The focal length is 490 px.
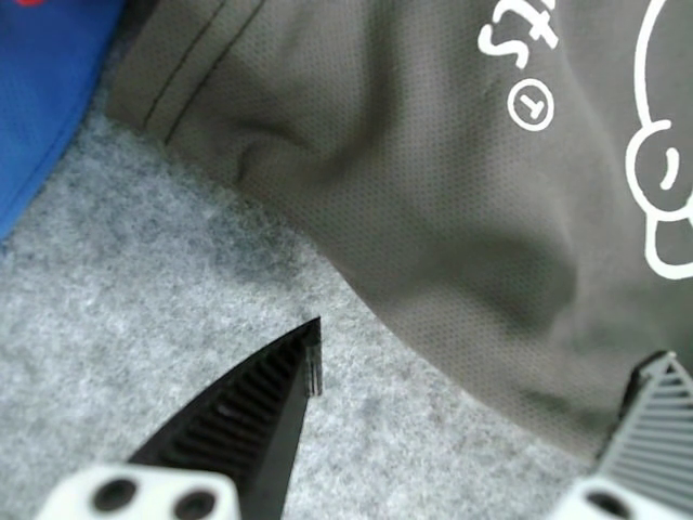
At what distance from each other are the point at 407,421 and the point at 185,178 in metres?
0.09

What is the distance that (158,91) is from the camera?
118mm

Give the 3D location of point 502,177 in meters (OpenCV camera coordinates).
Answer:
(0.040, -0.019, 0.119)

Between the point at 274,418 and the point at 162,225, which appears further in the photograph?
the point at 162,225

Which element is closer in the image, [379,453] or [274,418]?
[274,418]

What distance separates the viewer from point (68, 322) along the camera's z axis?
0.13 meters

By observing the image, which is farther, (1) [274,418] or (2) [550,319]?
(2) [550,319]

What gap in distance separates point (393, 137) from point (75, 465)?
11.9 centimetres

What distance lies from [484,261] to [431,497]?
0.07m

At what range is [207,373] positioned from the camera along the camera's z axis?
0.13 meters

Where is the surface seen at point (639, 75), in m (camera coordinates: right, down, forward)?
(0.089, -0.053, 0.145)

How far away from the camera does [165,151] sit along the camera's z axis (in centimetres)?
12.6

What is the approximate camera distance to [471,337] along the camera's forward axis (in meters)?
0.12

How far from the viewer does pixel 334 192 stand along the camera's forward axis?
0.386ft

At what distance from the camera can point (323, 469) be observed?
136mm

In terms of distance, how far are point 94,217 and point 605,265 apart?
13.6 cm

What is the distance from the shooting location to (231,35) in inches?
4.46

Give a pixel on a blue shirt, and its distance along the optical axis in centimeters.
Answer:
(43, 96), 11.3 centimeters
